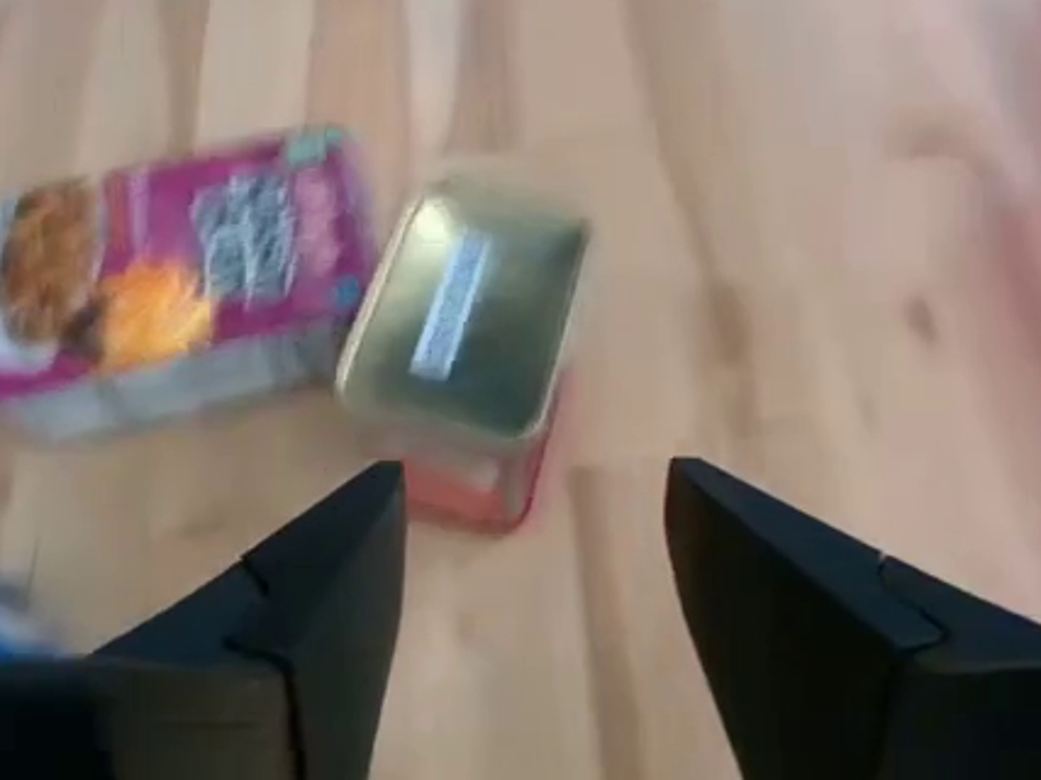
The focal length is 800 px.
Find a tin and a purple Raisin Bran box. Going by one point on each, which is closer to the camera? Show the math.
Tin: pixel (459, 342), depth ≈ 18.4 cm
Purple Raisin Bran box: pixel (171, 274), depth ≈ 23.7 cm
Compare the depths: 18.4 < 23.7
Answer: tin
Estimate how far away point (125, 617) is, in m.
0.234
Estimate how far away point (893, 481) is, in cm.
24.6
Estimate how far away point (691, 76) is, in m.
0.322
